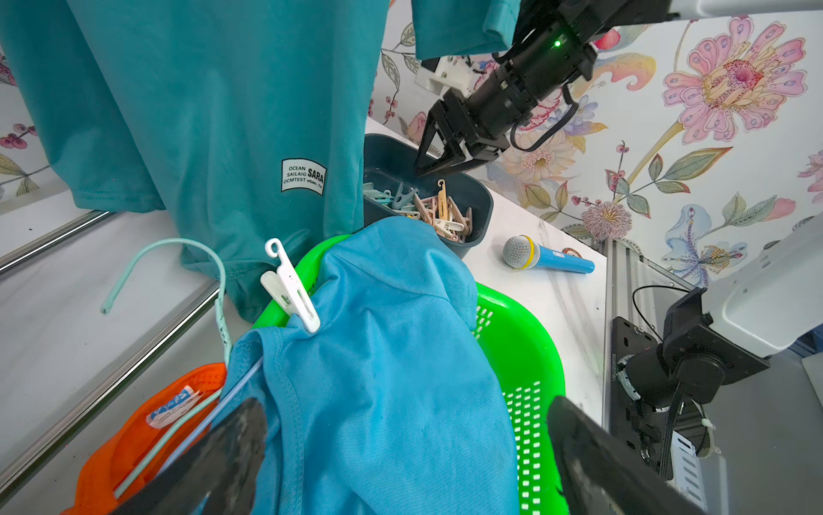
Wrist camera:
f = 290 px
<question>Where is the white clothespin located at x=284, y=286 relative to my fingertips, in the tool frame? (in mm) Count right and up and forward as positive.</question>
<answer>(-94, -34, 122)</answer>
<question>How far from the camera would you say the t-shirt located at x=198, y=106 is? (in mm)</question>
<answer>248</answer>
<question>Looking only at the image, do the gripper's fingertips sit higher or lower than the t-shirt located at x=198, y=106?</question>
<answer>Lower</answer>
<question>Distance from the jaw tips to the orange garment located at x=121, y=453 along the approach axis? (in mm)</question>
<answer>26</answer>
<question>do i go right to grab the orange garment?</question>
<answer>No</answer>
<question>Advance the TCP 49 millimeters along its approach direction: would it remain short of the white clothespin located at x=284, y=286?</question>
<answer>Yes</answer>
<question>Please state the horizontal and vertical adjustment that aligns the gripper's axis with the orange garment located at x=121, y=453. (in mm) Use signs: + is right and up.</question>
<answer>(-146, -65)</answer>
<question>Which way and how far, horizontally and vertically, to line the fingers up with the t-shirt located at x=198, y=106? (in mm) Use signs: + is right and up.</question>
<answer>(-180, 80)</answer>
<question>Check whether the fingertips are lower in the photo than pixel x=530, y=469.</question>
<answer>No</answer>
